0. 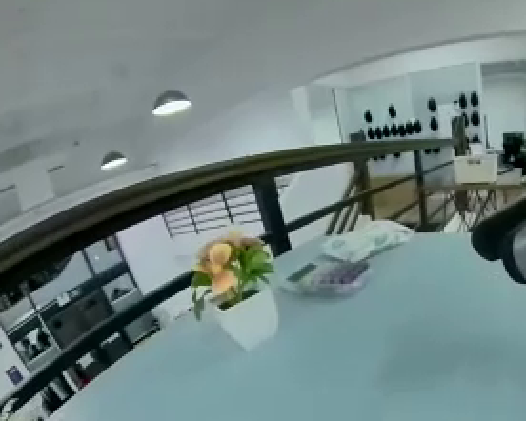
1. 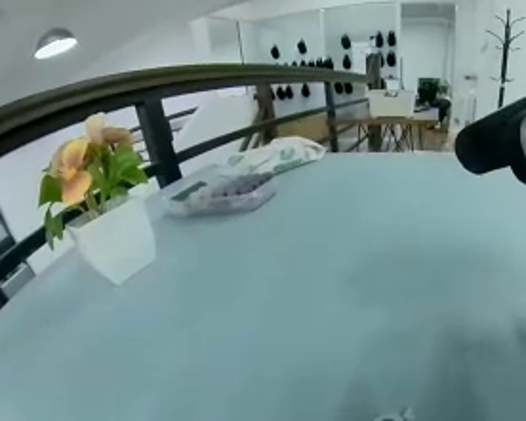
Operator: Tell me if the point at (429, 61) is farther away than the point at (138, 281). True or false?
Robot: true
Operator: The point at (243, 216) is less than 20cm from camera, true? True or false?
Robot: false
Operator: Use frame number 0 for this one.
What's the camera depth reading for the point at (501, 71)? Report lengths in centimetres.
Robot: about 354.1cm
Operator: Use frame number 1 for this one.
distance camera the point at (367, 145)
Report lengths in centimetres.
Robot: about 269.2cm
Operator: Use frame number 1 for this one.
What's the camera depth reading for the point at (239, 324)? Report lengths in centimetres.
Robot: about 18.9cm
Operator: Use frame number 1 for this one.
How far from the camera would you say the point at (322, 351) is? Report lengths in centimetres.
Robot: about 14.5cm
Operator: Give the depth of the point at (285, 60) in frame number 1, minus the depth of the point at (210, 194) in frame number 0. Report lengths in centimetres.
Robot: 405.1cm
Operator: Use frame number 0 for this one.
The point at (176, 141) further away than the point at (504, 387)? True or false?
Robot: true
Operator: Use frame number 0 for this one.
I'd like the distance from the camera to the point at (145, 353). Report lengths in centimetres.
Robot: about 46.6cm
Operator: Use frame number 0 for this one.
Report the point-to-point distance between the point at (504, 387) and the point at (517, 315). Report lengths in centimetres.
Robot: about 12.7cm
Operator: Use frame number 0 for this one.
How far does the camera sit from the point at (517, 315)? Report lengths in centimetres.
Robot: about 22.4cm
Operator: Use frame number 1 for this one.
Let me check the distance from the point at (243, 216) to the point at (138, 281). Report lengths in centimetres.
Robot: about 14.2cm
